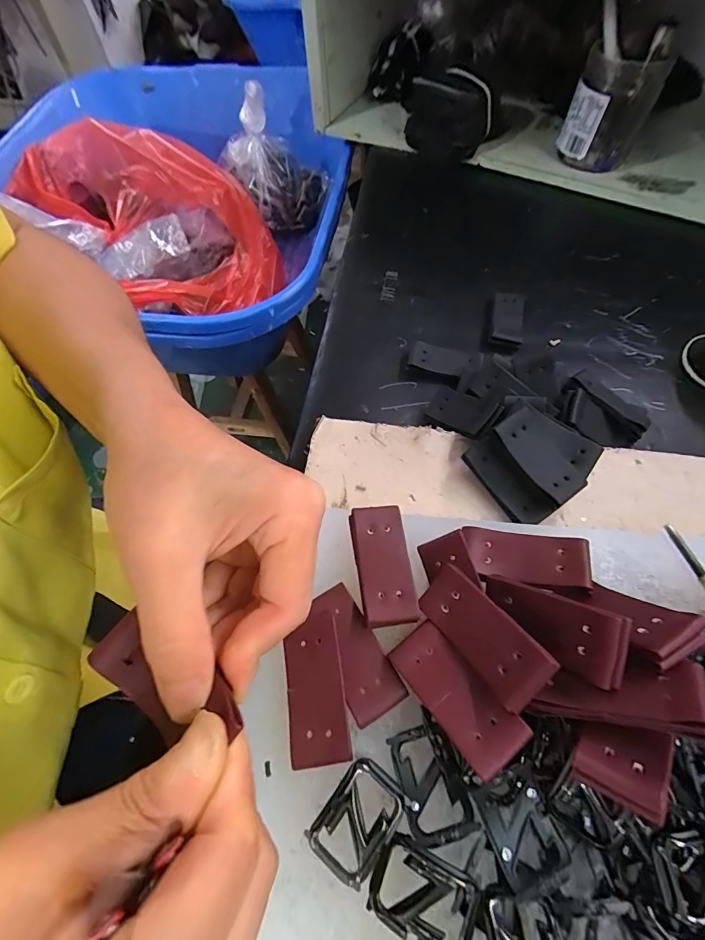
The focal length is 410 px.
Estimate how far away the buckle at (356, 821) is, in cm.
16.9
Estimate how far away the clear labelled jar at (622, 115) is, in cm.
44.6
